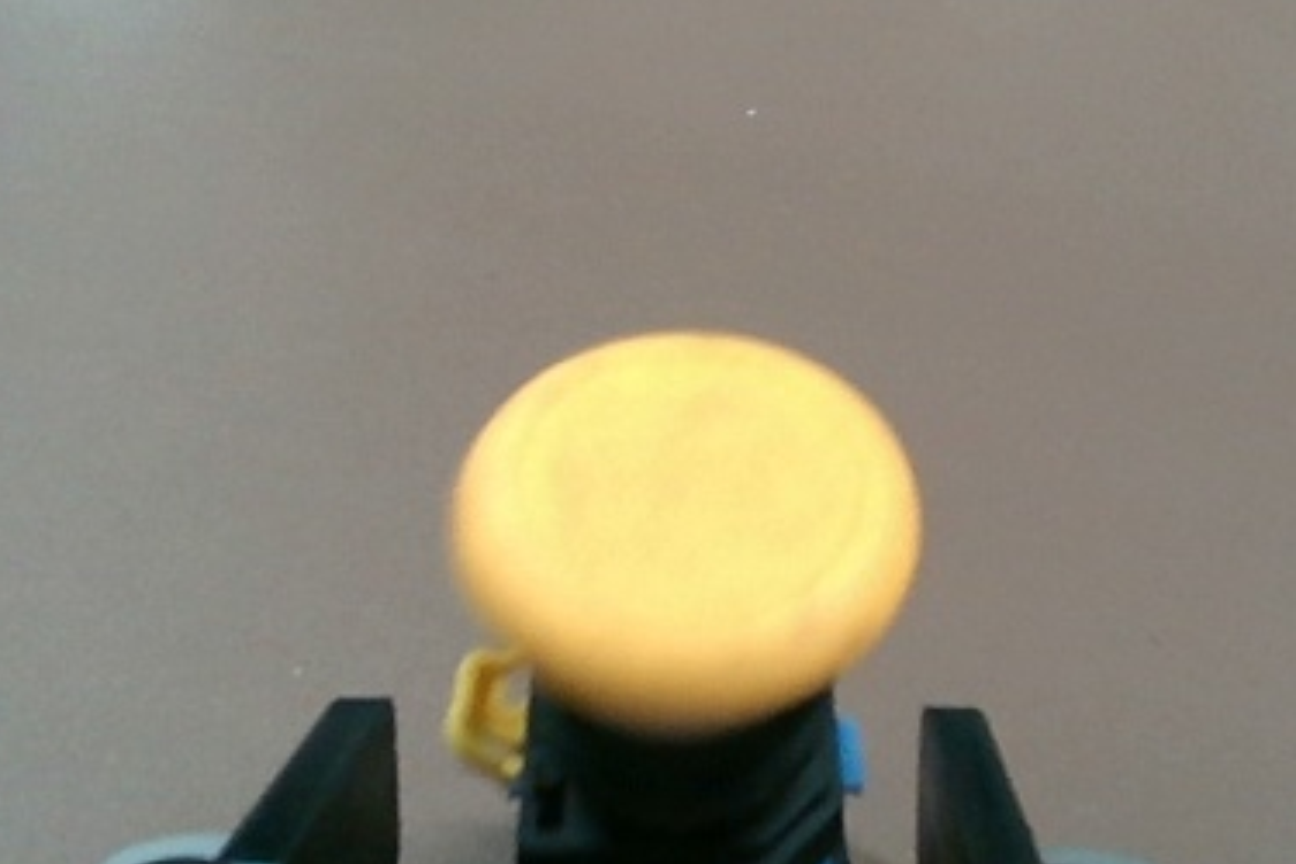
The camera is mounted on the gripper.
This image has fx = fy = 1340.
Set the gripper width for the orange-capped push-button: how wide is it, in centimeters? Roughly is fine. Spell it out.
four centimetres

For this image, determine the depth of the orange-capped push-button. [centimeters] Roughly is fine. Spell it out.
eleven centimetres

